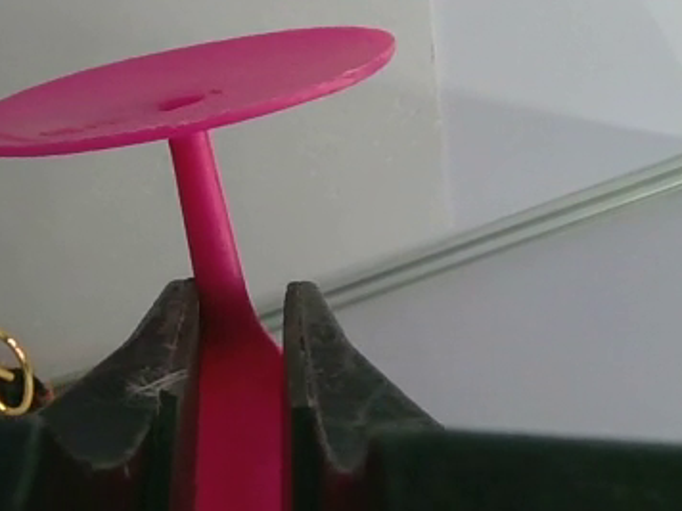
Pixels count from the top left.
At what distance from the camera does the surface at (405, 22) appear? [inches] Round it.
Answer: 21 in
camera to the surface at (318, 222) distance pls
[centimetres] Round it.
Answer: 76 cm
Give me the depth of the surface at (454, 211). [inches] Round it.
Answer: 33 in
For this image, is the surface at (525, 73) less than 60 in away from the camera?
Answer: yep
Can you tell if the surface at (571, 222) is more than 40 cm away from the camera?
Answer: yep
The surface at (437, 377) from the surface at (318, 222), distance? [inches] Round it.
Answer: 10 in
